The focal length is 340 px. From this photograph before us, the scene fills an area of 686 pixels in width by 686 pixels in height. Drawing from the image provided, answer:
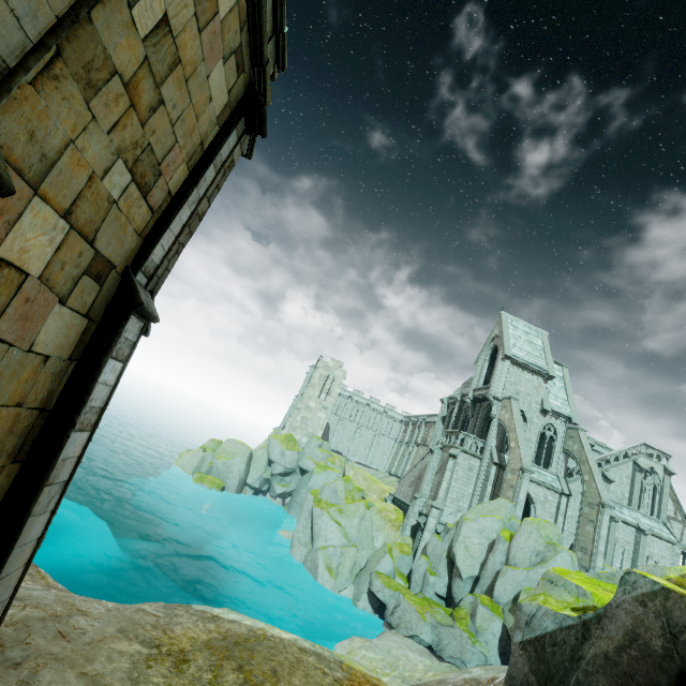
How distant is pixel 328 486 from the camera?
31.2m

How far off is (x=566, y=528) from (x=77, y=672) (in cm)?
3658

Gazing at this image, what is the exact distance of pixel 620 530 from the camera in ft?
100.0

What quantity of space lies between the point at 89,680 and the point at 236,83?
10.8 m

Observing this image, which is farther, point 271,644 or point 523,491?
point 523,491

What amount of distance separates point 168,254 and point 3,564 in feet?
16.9

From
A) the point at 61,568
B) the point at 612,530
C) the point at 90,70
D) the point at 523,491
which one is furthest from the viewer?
the point at 612,530

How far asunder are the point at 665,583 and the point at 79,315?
9739 mm

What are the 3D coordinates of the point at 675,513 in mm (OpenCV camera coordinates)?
(35447, 18209, 36531)

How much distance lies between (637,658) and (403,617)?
20.1 m

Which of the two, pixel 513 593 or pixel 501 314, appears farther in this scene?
pixel 501 314

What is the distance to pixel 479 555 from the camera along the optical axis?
22141 millimetres

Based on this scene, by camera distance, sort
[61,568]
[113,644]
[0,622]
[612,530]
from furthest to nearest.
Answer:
[612,530], [61,568], [113,644], [0,622]

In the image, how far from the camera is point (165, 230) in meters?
6.08

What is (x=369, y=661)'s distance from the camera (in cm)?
1605

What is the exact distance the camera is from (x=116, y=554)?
19938mm

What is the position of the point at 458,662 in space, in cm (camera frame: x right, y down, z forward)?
(599, 1663, 1783)

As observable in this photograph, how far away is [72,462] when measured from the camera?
541 cm

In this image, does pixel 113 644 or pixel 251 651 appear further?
pixel 251 651

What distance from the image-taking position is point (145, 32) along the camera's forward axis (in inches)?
163

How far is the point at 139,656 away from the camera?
6898mm

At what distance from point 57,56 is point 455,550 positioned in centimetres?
2764

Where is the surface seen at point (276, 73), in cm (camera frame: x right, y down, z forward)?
(-154, -620, 788)
